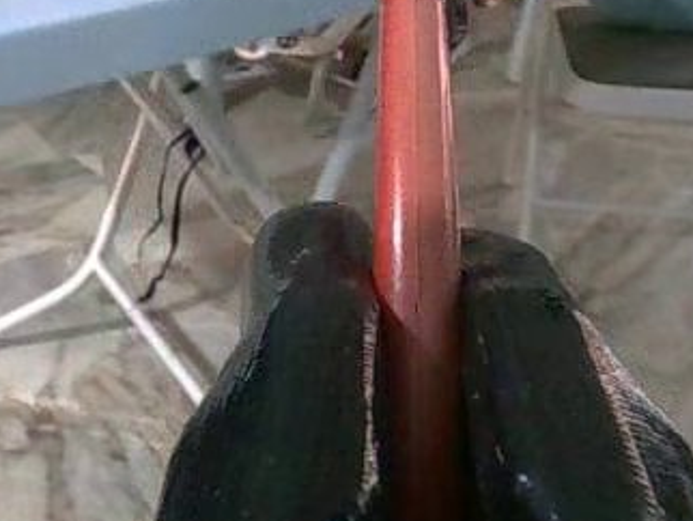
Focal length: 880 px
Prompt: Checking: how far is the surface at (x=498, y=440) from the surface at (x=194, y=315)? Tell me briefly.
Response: About 1.320 meters.

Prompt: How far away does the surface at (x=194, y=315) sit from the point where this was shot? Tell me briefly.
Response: I'd estimate 1.360 meters.

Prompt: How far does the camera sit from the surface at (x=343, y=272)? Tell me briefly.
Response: The surface at (x=343, y=272) sits about 0.078 meters away.

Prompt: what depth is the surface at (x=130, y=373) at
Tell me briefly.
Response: 1.260 meters.

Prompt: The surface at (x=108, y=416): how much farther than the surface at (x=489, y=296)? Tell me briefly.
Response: It's 1.115 meters deeper.

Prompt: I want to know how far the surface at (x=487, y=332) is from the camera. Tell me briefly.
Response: I'd estimate 0.073 meters.

